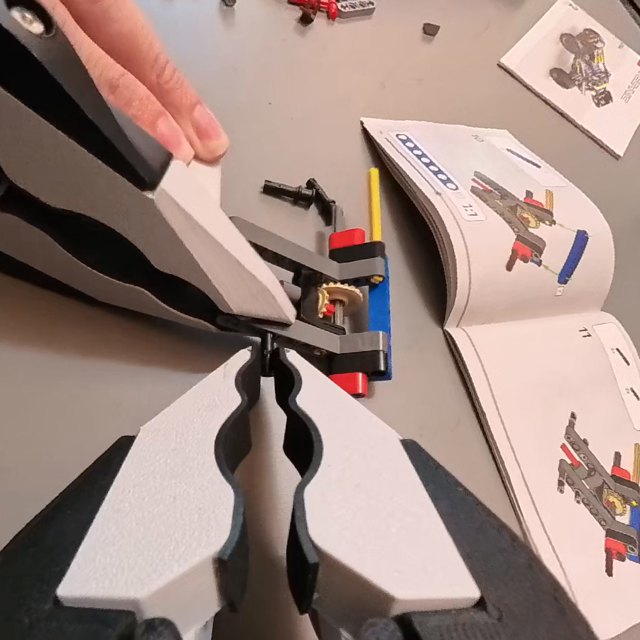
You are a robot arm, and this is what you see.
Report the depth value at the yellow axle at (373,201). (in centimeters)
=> Roughly 22.3 centimetres
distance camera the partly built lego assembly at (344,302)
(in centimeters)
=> Roughly 18.1 centimetres
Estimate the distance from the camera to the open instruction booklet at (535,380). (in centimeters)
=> Roughly 21.2 centimetres
